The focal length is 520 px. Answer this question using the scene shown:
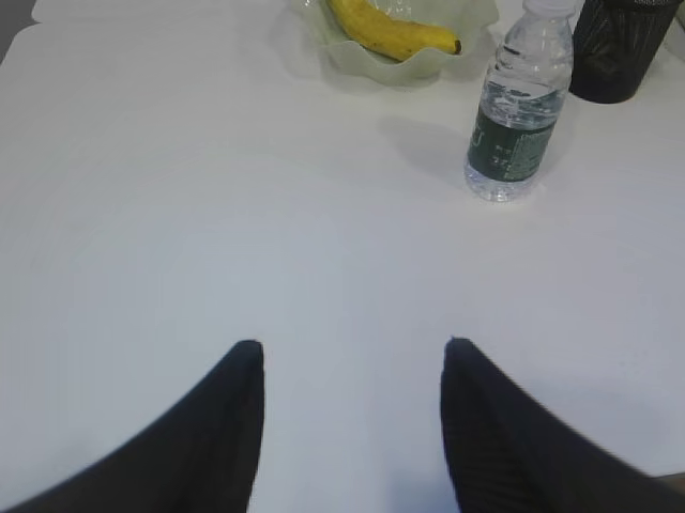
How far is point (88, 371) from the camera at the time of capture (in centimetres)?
36.0

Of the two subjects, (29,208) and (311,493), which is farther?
(29,208)

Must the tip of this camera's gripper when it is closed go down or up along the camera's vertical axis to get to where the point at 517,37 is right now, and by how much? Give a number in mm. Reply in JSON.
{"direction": "up", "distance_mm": 168}

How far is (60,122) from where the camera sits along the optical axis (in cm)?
52.0

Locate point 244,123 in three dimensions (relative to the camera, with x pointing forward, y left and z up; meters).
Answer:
(0.517, 0.097, 0.114)

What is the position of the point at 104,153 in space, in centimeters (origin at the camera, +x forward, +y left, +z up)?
(49.2, 22.1, 8.0)

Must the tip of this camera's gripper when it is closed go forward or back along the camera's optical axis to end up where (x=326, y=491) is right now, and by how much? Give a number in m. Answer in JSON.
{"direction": "forward", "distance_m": 0.192}

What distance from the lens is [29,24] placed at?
631 mm

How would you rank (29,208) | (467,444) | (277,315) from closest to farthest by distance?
(467,444), (277,315), (29,208)

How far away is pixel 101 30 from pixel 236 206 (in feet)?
1.092

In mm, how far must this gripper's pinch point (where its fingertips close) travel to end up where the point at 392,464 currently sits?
227

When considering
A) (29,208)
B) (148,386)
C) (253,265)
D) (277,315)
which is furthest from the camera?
(29,208)

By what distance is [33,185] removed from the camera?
0.467 metres

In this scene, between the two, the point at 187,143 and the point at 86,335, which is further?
the point at 187,143

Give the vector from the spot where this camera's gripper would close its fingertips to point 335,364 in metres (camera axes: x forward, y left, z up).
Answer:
(0.241, 0.007, -0.055)

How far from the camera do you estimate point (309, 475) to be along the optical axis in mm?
318

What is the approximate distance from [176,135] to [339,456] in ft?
1.106

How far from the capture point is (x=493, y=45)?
0.592 meters

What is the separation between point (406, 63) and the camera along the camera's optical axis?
0.502 meters

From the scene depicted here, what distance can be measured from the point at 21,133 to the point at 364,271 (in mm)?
363

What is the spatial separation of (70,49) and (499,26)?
0.490 metres

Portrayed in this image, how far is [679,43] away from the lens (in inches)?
23.40

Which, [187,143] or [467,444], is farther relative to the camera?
[187,143]

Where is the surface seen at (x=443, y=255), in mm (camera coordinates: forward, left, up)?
(417, -80, -13)

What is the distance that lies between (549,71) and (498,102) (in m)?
0.039

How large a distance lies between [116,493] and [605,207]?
1.507ft

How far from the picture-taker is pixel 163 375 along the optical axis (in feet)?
1.174
